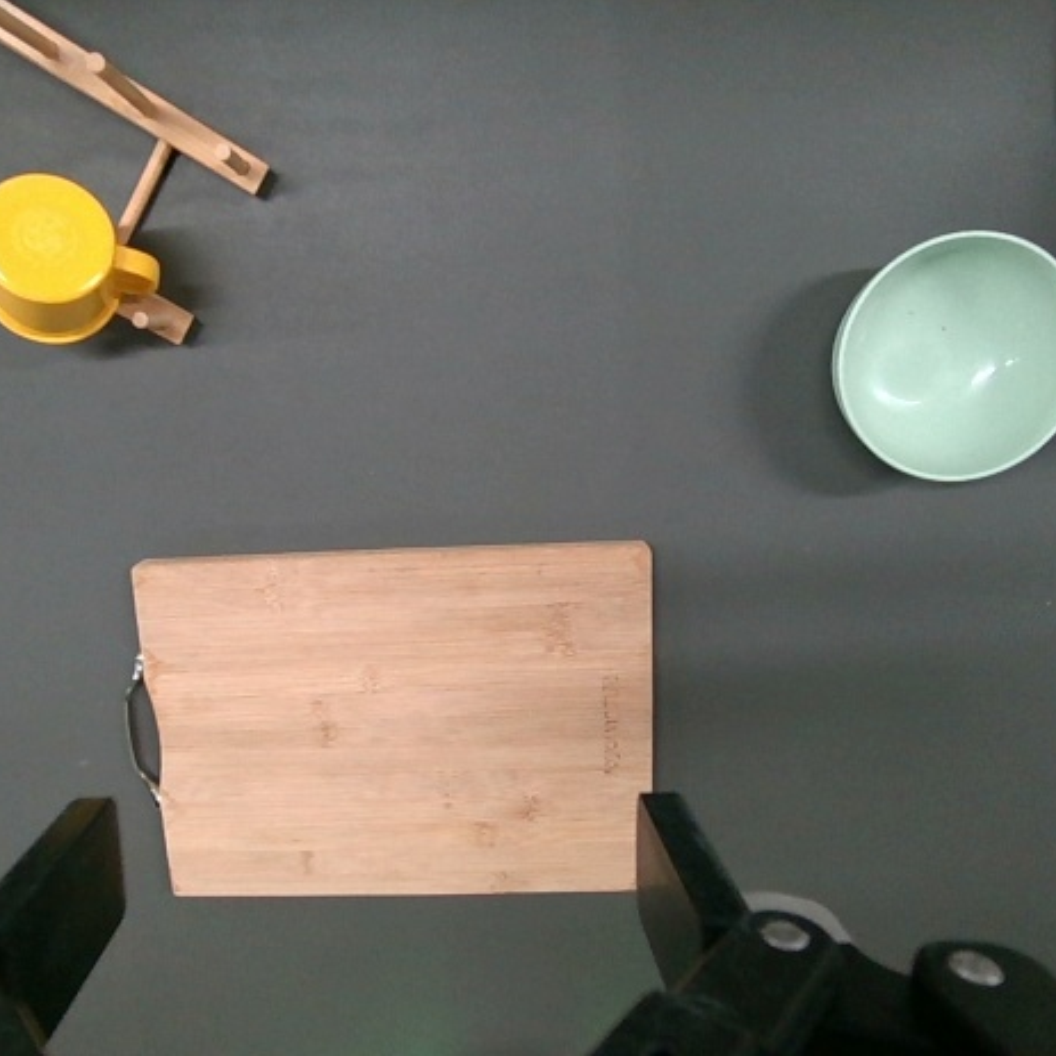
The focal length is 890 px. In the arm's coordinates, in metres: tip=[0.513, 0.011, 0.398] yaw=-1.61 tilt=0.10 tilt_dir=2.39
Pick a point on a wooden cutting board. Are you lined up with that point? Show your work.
Wooden cutting board: at (395, 717)
Going straight down, the gripper lands at: (463, 512)
Error right in the picture: about -0.046 m
Error up in the picture: about -0.134 m
Picture right, in the arm's axes = (cos(yaw), sin(yaw)) = (cos(-1.61), sin(-1.61)) = (-0.039, -0.999)
Picture up, in the arm's axes = (-sin(yaw), cos(yaw)) = (0.999, -0.039)
Move = error right * picture right + error up * picture up = -0.046 * (-0.039, -0.999) + (-0.134) * (0.999, -0.039) = (-0.132, 0.051) m
Target = tip + move = (0.513, 0.011) + (-0.132, 0.051) = (0.381, 0.062) m
Distance to move = sqrt((-0.132)^2 + 0.051^2) = 0.142 m
Lined up (within 0.02 m)? 0.142 >= 0.02, so no
